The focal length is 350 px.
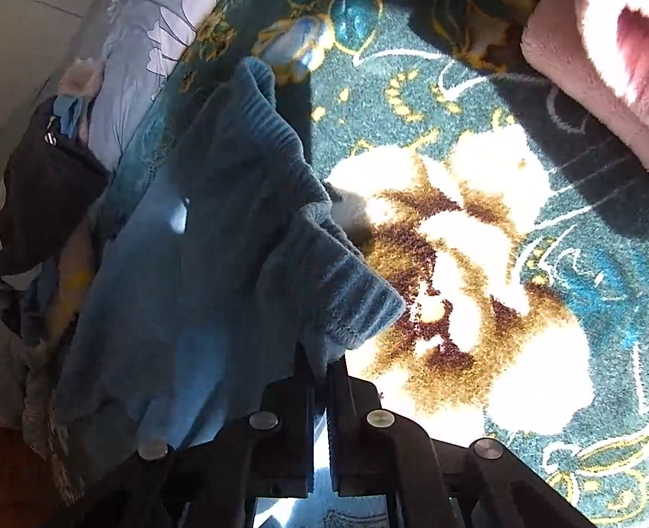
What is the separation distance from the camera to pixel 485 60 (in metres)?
0.135

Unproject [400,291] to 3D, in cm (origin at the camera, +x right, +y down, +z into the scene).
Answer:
(3.4, 1.2, 15.7)

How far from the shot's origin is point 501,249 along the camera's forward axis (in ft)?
0.431

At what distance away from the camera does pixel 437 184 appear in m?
0.150

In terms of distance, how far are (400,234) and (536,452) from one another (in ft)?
0.384

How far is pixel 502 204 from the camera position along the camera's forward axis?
132mm

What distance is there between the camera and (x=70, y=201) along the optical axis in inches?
12.61

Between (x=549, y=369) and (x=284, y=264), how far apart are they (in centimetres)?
11.6

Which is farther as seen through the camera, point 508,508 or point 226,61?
point 226,61

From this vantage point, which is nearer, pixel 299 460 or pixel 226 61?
pixel 299 460

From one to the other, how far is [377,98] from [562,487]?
20.9 centimetres

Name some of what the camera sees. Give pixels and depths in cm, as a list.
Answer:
- blanket (572,269): 11.3 cm

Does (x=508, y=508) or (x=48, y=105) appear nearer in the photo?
(x=508, y=508)

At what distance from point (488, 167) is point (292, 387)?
0.387 feet

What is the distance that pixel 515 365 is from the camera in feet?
0.403

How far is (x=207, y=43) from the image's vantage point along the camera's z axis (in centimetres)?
28.2

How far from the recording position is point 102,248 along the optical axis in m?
0.382

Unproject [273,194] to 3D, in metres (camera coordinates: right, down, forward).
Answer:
(-0.024, -0.033, 0.163)
